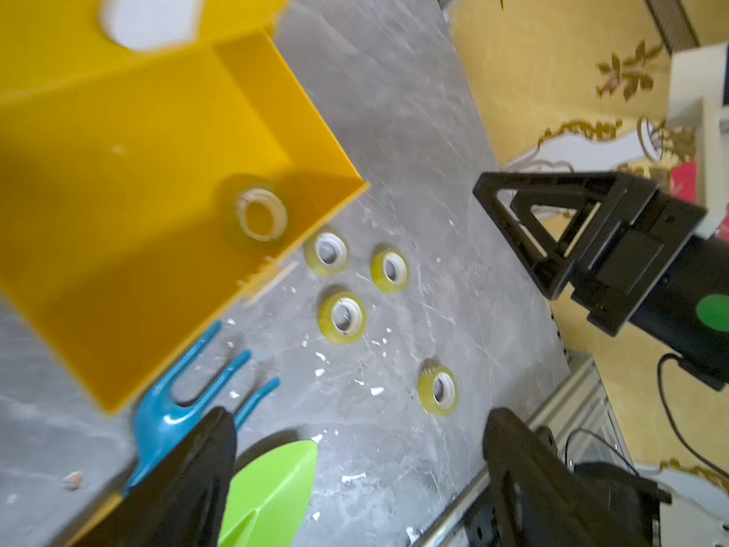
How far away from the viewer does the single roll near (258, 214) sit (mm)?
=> Around 246 millimeters
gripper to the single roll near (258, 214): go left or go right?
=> Left
